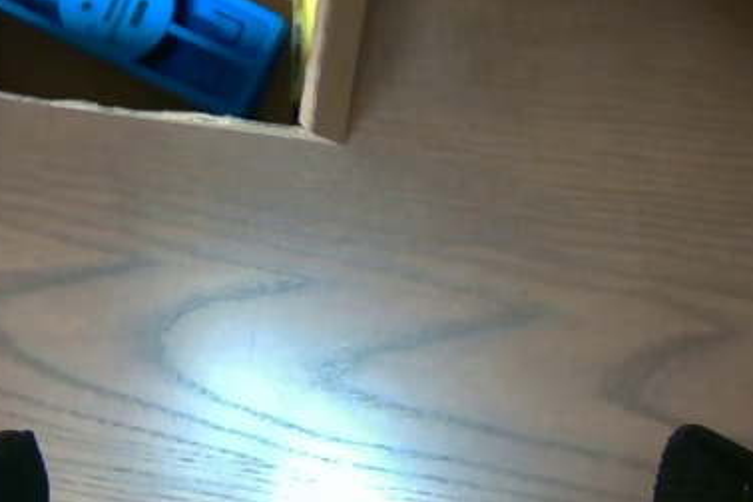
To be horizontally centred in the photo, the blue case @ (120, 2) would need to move right.
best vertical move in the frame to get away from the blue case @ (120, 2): down
